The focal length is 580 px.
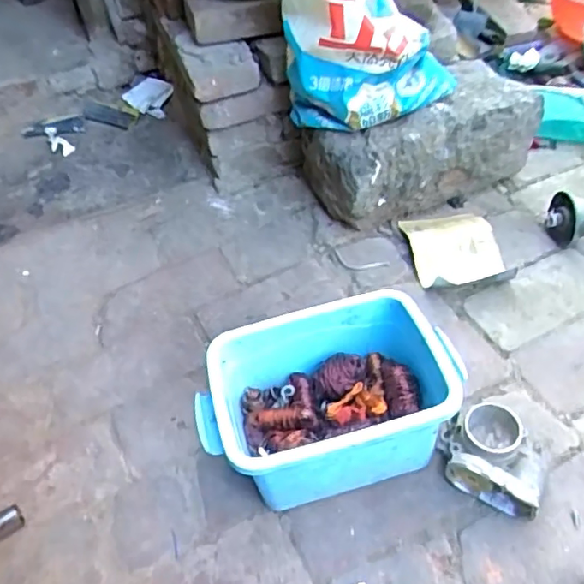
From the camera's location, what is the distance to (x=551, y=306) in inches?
33.51

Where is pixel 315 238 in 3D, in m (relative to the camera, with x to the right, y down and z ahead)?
(0.041, -0.092, 1.007)

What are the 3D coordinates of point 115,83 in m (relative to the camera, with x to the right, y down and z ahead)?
(-0.397, -0.468, 1.309)

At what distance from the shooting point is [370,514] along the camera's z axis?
2.288ft

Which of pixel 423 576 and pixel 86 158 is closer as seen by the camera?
pixel 423 576

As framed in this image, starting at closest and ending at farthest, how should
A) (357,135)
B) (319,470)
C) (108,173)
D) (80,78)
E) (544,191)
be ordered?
1. (319,470)
2. (357,135)
3. (544,191)
4. (108,173)
5. (80,78)

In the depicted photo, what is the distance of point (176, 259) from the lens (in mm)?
1028

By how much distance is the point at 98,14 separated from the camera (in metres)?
1.269

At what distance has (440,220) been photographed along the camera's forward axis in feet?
3.215

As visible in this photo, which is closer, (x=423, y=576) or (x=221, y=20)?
(x=423, y=576)

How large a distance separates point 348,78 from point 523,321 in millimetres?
433

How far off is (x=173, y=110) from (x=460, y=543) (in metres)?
1.028

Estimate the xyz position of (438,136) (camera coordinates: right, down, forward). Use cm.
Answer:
(22.5, -23.8, 89.4)

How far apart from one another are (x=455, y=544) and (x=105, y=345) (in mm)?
582

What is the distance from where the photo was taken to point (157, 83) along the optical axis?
4.248 ft

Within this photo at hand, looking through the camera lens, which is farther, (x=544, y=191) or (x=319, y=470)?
(x=544, y=191)

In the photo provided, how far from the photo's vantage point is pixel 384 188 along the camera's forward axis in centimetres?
91.4

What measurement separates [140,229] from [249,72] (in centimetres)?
35.4

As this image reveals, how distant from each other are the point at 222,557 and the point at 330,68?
0.668 metres

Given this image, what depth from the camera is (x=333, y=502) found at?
0.712 m

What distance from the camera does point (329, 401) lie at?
0.728 metres

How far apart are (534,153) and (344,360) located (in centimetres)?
61.7

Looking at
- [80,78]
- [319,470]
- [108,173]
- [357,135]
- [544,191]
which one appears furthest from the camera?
[80,78]
